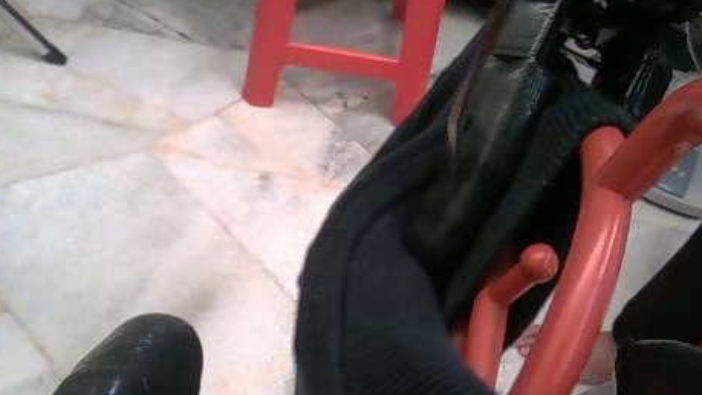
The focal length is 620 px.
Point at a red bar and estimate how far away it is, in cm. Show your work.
Pixel: (314, 57)
Opposite edges: (287, 52), (397, 70)
Span in pixels = √((397 − 287)² + (70 − 52)²) = 111 px
True span ≈ 19.4 cm
Depth = focal length × true span / span in pixels = 620 × 19.4 / 111 = 108.4 cm
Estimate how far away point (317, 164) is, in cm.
108.4
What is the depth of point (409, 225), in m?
0.129
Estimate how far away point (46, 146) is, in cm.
100.4
